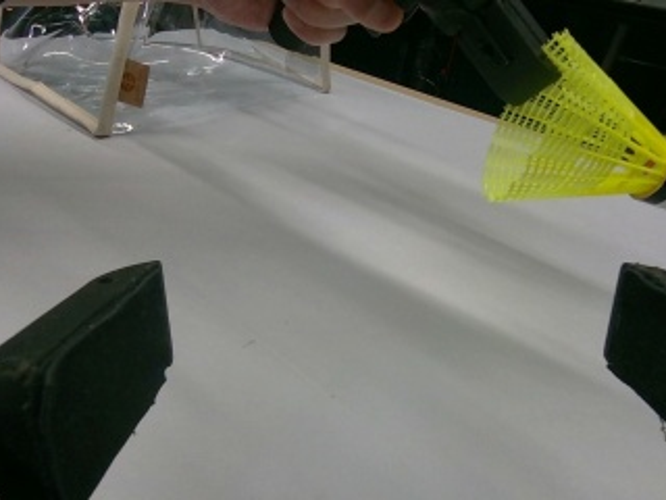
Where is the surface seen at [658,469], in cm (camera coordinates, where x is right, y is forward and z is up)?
(11.7, 15.7, -7.9)

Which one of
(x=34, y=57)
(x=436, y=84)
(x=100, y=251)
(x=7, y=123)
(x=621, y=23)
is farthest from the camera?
(x=436, y=84)

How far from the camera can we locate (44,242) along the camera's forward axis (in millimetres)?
228

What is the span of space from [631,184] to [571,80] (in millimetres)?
48

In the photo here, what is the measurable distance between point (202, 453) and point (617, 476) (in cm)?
14.2

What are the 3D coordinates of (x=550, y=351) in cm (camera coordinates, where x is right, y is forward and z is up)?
(9.8, 20.1, -4.6)

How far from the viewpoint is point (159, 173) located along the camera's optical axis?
0.30 meters

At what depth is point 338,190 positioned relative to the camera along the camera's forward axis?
0.30 meters

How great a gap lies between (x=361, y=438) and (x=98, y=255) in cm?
15.4

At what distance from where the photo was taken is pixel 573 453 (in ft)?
0.52

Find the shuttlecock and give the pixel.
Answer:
[583, 136]

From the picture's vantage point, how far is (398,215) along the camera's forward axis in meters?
0.29

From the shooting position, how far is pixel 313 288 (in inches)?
8.66

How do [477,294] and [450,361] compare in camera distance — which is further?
[477,294]

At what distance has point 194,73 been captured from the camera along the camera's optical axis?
48.8 cm

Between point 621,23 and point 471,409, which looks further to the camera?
point 621,23

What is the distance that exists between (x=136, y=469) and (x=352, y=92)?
43.4cm

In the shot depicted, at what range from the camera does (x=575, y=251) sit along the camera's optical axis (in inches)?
10.74
